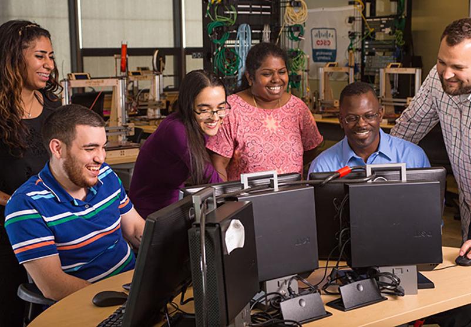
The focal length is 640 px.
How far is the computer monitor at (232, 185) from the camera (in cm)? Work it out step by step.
Endpoints: (179, 195), (300, 176)
True size ≈ 34.9 cm
Size in pixels = √((300 - 179)² + (195 - 176)²) = 122 px
Depth = focal length × true size / size in pixels = 640 × 34.9 / 122 = 183.1 cm
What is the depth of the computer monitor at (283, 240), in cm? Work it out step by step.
Endpoints: (274, 191), (290, 275)
True size ≈ 24.3 cm
Size in pixels = √((290 - 274)² + (275 - 191)²) = 86 px
Depth = focal length × true size / size in pixels = 640 × 24.3 / 86 = 180.8 cm
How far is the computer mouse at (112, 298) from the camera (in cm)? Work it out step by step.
Endpoints: (91, 300), (127, 296)
True size ≈ 10.9 cm
Size in pixels = √((127 - 91)² + (300 - 296)²) = 36 px
Depth = focal length × true size / size in pixels = 640 × 10.9 / 36 = 193.8 cm
